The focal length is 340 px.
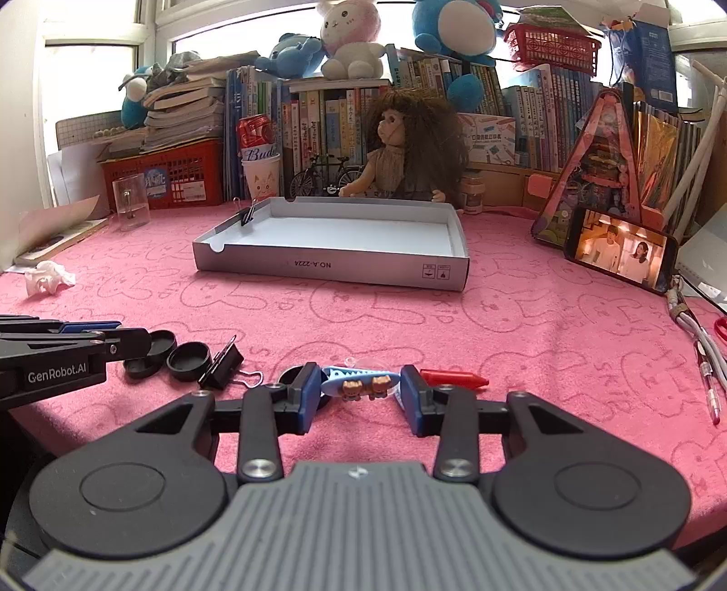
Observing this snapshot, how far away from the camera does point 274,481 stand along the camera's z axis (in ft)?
0.176

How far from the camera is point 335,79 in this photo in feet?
1.989

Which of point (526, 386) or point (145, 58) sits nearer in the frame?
point (526, 386)

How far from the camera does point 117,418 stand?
17.2cm

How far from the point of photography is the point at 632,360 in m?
0.215

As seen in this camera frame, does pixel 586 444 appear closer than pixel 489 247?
Yes

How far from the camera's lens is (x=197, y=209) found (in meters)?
0.655

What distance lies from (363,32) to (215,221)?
0.510 metres

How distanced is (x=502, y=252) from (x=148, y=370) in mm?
417

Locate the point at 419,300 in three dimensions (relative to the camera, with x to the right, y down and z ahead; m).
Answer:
(0.055, 0.010, 0.310)

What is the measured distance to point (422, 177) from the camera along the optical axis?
523 millimetres

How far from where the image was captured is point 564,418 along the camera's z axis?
0.231 ft

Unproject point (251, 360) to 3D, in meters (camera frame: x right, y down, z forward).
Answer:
(-0.078, 0.051, 0.232)

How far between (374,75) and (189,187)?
1.538 feet

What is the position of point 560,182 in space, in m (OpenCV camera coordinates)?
(0.283, -0.152, 0.402)

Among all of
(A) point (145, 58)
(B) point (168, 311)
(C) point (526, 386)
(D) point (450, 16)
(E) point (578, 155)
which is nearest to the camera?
(C) point (526, 386)

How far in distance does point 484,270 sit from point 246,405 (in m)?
0.341

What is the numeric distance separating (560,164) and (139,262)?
778 mm

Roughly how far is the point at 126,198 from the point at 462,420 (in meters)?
0.679

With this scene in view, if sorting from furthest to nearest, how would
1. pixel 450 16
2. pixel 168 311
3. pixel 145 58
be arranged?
pixel 145 58, pixel 450 16, pixel 168 311

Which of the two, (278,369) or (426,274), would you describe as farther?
(426,274)

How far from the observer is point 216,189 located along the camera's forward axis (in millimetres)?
670

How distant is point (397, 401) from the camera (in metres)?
0.201
